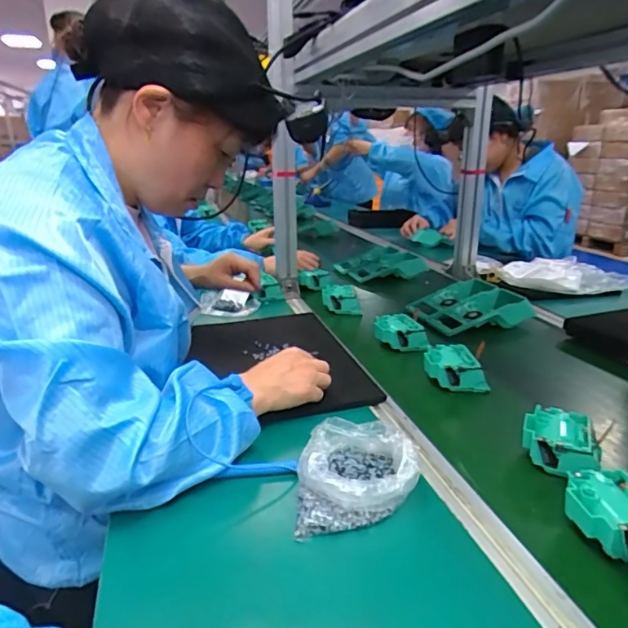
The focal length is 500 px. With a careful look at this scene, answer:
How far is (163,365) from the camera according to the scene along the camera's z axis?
53.5 centimetres

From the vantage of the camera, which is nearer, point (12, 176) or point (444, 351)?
point (12, 176)

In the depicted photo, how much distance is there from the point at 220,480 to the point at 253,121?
398 mm

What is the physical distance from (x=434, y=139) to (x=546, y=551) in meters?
1.568

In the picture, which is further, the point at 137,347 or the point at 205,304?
the point at 205,304

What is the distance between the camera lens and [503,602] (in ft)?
1.214

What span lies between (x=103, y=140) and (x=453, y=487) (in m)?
0.530

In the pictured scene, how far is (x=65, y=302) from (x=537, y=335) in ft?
2.573

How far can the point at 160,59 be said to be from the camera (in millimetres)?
528

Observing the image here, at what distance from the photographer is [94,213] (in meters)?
0.482

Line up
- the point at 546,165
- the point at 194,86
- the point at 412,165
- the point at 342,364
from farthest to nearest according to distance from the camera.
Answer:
1. the point at 412,165
2. the point at 546,165
3. the point at 342,364
4. the point at 194,86

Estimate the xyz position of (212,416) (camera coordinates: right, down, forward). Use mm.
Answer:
(-102, 103, 506)

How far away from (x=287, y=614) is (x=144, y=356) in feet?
0.935

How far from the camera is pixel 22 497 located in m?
0.532

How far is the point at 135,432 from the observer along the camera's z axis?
1.433ft

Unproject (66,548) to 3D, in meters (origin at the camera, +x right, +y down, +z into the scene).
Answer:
(-0.267, 0.253, 0.544)

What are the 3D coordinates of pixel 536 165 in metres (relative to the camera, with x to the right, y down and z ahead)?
(0.737, -0.491, 1.674)

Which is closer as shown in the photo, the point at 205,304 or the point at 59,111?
the point at 205,304

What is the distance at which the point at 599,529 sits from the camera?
1.354 ft

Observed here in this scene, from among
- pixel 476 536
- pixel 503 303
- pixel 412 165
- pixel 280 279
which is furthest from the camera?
pixel 412 165

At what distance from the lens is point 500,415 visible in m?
0.671

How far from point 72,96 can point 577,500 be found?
222.3 centimetres

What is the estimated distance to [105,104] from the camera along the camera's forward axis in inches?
22.43
